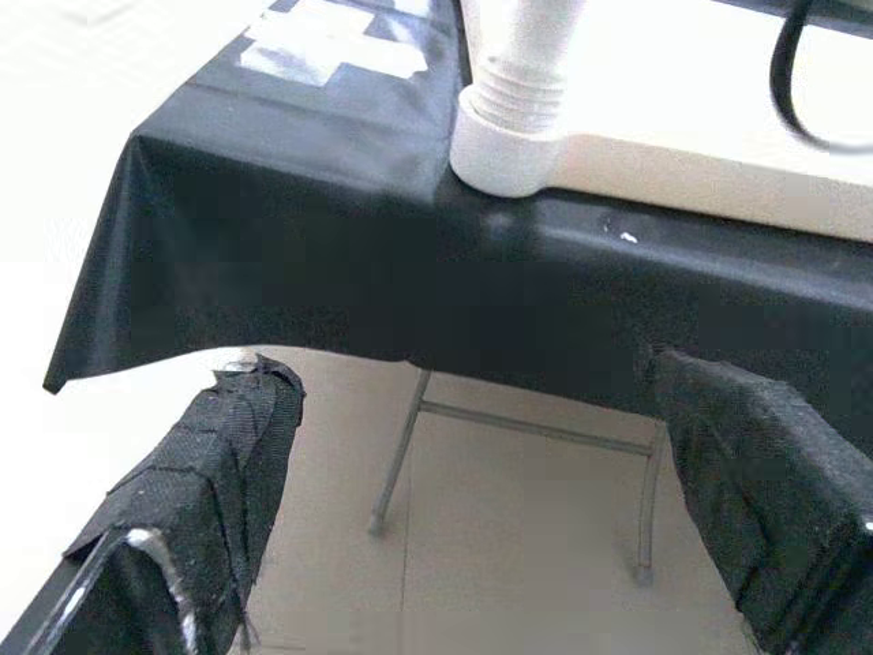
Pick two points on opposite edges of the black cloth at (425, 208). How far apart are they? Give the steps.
Physical size ≈ 36.3 cm
Endpoints: (111, 186), (818, 236)
Apparent size = √((818 − 111)² + (236 − 186)²) = 709 px
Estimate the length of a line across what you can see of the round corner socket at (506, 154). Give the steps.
Physical size ≈ 5.1 cm
Endpoints: (456, 128), (549, 177)
Apparent size = √((549 − 456)² + (177 − 128)²) = 105 px
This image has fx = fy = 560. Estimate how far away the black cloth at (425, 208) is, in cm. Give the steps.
Depth = focal length × physical size ÷ apparent size = 560 × 36.3 ÷ 709 = 28.7 cm
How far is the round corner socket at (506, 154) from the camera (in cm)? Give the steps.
Depth = focal length × physical size ÷ apparent size = 560 × 5.1 ÷ 105 = 27.2 cm
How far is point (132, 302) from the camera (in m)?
0.28
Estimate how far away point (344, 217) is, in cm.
26.3
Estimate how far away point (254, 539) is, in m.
0.08
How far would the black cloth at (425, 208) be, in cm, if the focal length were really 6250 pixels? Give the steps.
Depth = focal length × physical size ÷ apparent size = 6250 × 36.3 ÷ 709 = 320.0 cm
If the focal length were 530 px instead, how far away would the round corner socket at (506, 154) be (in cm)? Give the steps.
Depth = focal length × physical size ÷ apparent size = 530 × 5.1 ÷ 105 = 25.7 cm
